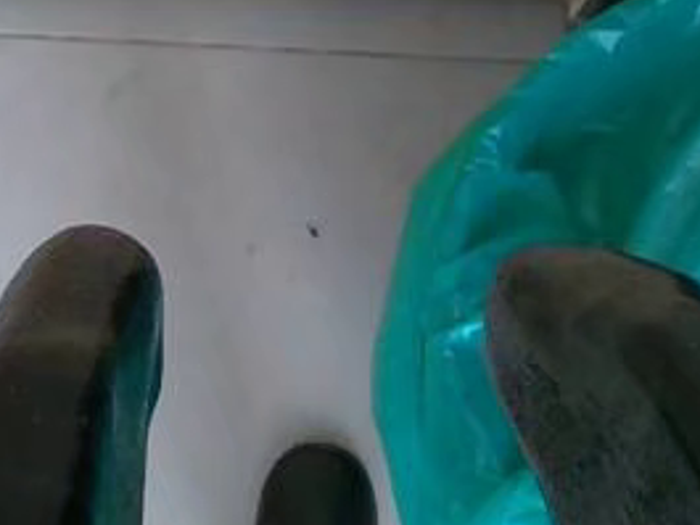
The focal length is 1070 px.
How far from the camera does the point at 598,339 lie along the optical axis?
8.2 cm

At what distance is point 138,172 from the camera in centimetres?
66.4

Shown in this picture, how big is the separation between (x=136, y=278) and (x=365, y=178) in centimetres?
57.8

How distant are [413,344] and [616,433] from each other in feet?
1.122

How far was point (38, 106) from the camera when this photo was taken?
666 mm

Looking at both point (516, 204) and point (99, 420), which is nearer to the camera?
point (99, 420)

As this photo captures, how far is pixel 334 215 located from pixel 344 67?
93 mm

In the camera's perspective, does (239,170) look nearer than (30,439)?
No

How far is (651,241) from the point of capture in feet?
1.324

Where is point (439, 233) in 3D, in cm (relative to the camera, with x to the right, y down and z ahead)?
(3.3, -1.2, 41.8)

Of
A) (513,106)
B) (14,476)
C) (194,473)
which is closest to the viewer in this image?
(14,476)

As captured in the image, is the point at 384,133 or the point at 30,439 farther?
the point at 384,133

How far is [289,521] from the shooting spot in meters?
0.636

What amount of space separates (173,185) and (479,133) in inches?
11.42

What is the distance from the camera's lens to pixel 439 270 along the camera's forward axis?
409 millimetres

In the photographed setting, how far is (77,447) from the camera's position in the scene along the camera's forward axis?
6.2 centimetres

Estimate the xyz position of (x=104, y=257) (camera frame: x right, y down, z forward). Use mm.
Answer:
(-21, 0, 87)

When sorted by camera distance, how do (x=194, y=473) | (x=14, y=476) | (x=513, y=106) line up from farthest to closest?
(x=194, y=473)
(x=513, y=106)
(x=14, y=476)

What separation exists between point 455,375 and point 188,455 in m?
0.302

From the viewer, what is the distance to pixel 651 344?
0.077 metres

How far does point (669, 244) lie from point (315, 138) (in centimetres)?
30.1

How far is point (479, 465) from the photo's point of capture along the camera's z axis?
39.4cm

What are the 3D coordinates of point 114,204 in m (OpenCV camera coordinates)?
(-0.151, -0.038, 0.663)
